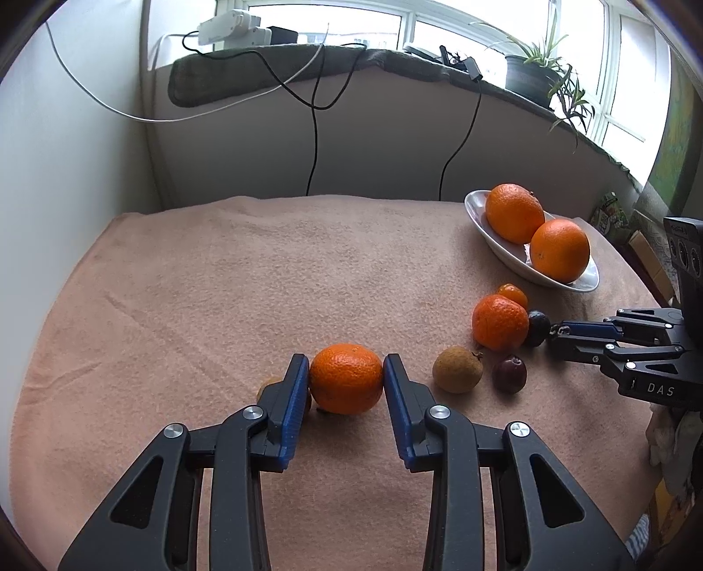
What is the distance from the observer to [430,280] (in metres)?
0.203

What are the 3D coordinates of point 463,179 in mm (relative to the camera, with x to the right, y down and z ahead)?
(223, -214, 446)

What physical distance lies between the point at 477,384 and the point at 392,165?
1.221ft

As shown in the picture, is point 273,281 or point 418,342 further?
point 273,281

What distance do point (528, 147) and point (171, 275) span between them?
2.109ft

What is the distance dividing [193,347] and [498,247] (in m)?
0.237

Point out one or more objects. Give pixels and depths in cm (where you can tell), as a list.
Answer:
- potted plant (536, 75)
- small brown fruit (261, 388)
- peach cloth (264, 281): 18.7 cm
- small mandarin (346, 379): 10.8 cm

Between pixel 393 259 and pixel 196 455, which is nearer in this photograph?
pixel 196 455

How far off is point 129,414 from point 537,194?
77.7 centimetres

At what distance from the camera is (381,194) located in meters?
0.439

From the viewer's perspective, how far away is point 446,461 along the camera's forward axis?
5.6 cm

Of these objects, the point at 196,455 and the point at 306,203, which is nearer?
the point at 196,455

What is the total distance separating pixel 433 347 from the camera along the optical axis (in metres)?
0.162

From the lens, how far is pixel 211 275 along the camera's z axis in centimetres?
18.6

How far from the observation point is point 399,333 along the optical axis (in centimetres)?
16.7

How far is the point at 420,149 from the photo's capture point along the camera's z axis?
0.393 meters

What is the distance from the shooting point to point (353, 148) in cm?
37.4

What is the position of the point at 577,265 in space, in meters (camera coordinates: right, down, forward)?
(0.211, -0.024, 0.178)
